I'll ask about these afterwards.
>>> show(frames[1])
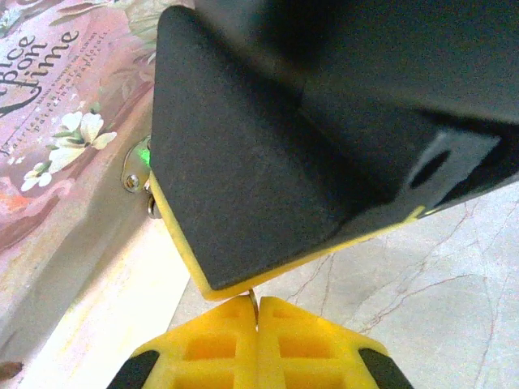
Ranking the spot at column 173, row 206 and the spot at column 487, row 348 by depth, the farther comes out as the spot at column 487, row 348.
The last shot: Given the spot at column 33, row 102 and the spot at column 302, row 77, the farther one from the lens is the spot at column 33, row 102.
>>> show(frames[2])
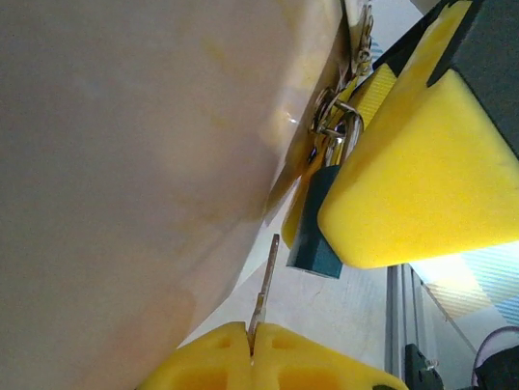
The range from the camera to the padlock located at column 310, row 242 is 84 mm.
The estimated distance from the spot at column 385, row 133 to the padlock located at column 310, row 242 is 28 mm.
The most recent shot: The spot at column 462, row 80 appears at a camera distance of 68 mm.
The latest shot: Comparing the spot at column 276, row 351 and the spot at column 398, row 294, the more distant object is the spot at column 398, row 294.
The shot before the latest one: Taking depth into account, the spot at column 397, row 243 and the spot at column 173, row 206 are 123 mm apart.
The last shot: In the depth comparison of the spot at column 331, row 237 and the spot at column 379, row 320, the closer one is the spot at column 331, row 237.
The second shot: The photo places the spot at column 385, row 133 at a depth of 76 mm.
